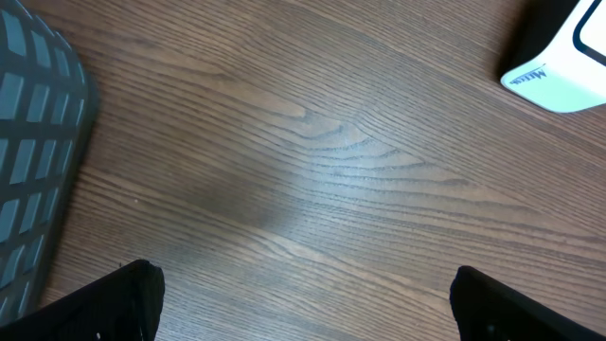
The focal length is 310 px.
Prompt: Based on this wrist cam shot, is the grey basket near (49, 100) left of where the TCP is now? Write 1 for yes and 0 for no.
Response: 1

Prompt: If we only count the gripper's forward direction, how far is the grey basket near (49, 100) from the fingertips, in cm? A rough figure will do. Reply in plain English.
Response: The fingertips would draw even with the grey basket near (49, 100) after a forward move of 11 cm.

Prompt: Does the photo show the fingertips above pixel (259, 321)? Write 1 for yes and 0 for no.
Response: 1.

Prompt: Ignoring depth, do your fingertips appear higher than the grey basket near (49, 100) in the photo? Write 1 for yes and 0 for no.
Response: 0.

